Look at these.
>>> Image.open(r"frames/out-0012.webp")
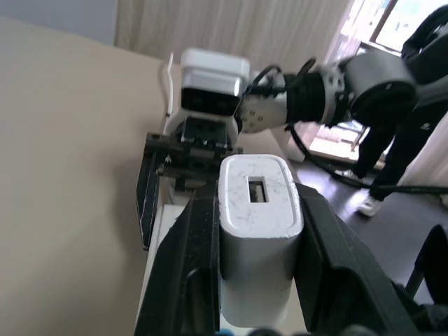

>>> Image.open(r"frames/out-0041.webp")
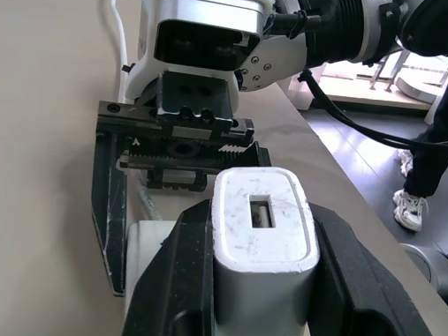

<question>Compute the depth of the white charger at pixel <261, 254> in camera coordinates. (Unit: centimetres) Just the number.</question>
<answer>6.9</answer>
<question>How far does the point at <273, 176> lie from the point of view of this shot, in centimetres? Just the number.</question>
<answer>8.7</answer>
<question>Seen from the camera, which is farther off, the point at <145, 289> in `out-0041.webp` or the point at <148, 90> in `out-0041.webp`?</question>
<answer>point at <148, 90> in `out-0041.webp`</answer>
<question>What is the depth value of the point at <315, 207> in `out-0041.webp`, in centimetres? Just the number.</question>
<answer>8.6</answer>
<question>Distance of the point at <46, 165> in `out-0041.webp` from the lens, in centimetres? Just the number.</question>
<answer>21.4</answer>
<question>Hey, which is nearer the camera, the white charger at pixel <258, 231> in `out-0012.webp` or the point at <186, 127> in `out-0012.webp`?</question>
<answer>white charger at pixel <258, 231> in `out-0012.webp`</answer>
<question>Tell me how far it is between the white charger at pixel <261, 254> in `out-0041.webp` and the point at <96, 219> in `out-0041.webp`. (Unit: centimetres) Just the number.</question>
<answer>9.2</answer>
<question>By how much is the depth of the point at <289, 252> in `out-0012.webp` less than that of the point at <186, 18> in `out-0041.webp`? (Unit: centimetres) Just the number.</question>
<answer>4.9</answer>
